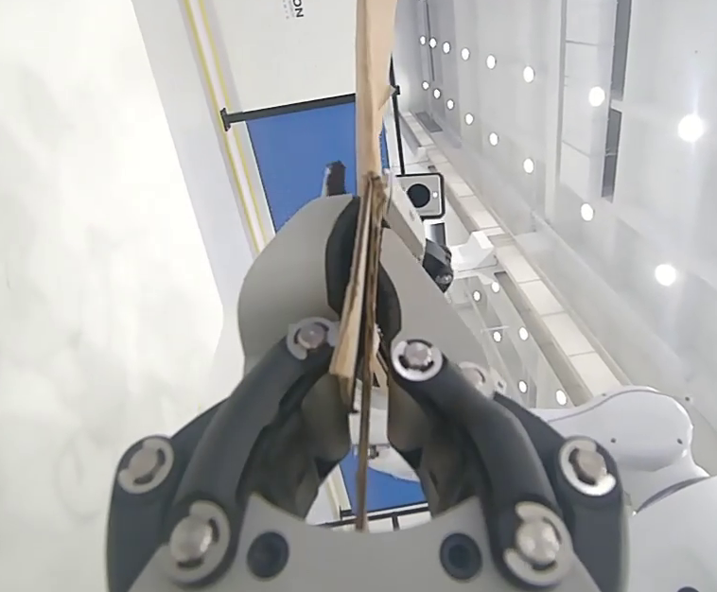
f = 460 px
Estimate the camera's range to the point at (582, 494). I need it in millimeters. About 71 mm from the camera.
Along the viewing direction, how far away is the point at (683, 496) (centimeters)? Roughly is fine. Its depth is about 44 cm.
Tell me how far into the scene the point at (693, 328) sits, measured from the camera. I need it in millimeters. Close to 4596 mm.
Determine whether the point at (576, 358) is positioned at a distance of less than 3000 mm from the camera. No.
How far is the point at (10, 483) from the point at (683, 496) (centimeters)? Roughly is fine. 56 cm
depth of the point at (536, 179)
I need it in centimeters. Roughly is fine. It's roughly 679 cm from the lens.
